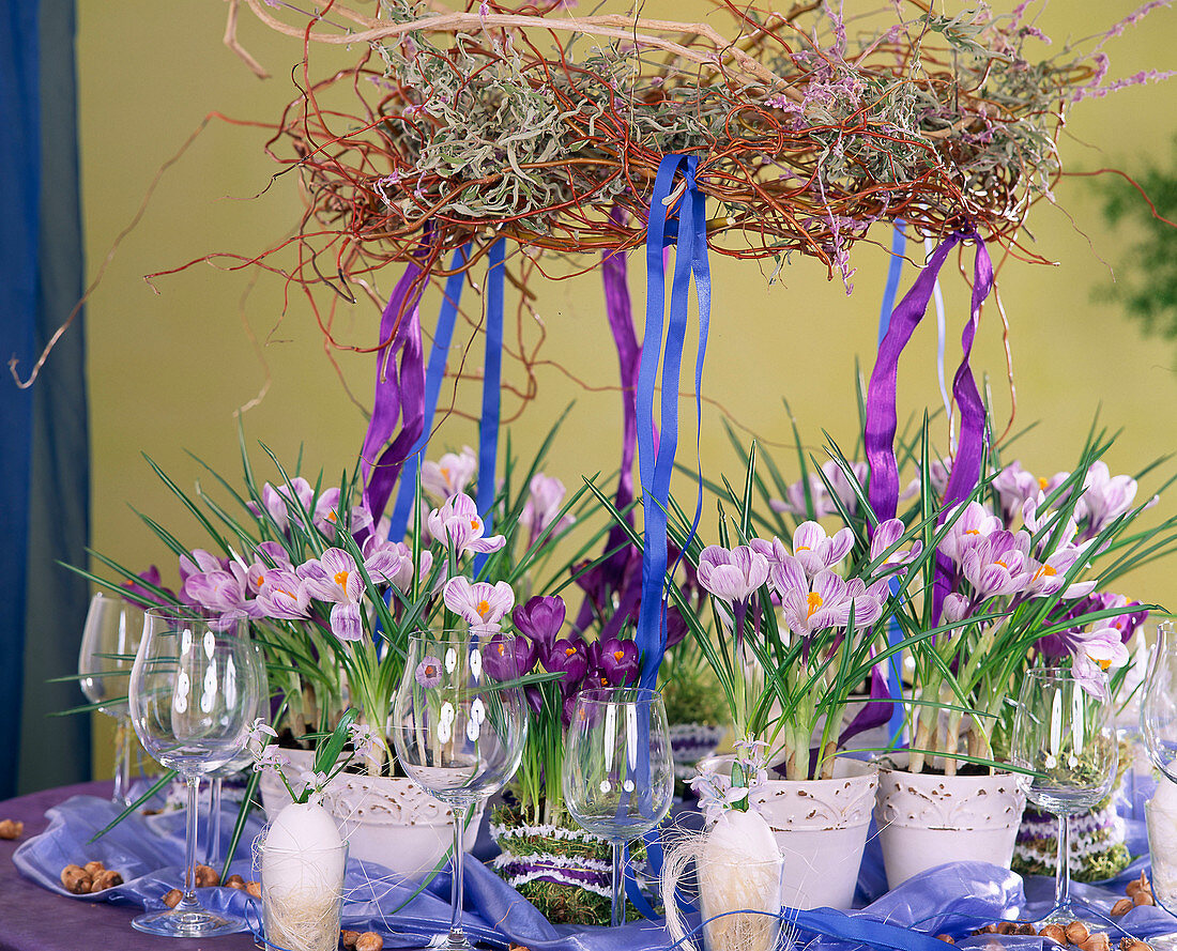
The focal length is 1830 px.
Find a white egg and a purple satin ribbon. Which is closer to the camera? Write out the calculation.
White egg: at (303, 853), depth ≈ 117.7 cm
Purple satin ribbon: at (960, 389), depth ≈ 136.1 cm
Depths: 117.7 < 136.1
Closer to the camera: white egg
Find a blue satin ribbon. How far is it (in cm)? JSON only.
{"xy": [672, 372], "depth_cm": 129.2}
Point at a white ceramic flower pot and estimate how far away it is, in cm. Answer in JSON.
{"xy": [395, 823], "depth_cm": 131.0}
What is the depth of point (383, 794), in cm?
130.9
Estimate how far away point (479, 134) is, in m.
1.32
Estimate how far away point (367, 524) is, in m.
1.42
